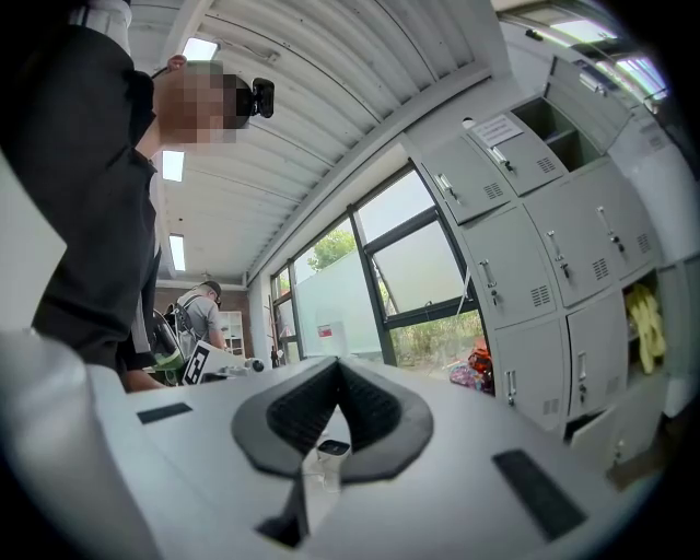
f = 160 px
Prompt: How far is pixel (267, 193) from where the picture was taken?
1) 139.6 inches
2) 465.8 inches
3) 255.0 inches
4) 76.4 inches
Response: 4

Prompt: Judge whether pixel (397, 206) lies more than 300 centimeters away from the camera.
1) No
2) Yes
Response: 1

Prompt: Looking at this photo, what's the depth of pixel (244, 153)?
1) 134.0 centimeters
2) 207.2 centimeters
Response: 1

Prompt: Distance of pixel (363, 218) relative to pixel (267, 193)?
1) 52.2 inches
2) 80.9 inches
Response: 1

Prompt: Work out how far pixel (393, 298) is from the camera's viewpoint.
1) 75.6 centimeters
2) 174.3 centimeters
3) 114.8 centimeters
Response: 2

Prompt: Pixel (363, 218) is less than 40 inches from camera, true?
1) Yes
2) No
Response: 2

